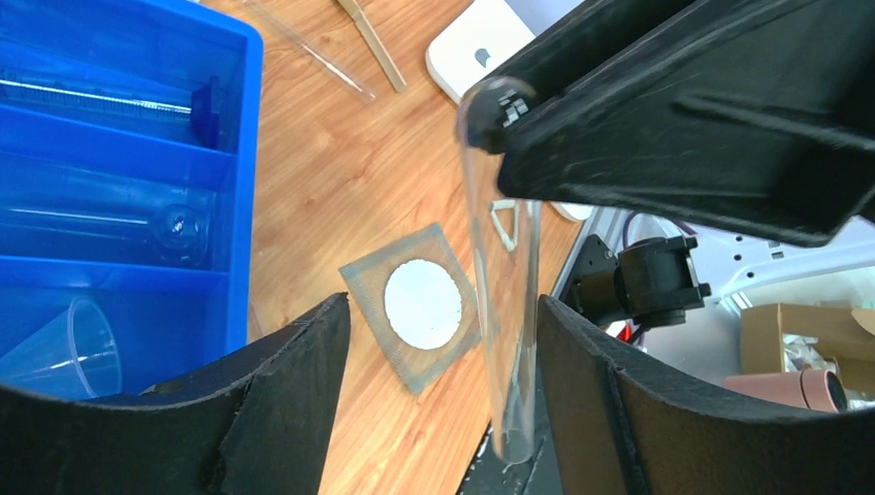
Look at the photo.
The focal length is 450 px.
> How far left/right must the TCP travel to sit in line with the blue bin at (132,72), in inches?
Left: 8.8 in.
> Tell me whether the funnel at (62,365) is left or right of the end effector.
Left.
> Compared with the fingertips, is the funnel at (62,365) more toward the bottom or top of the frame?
Bottom.
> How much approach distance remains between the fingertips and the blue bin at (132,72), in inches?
8.6 in.
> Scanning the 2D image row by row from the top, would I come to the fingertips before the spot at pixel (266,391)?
Yes.
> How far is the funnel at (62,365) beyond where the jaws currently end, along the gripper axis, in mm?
13 mm.
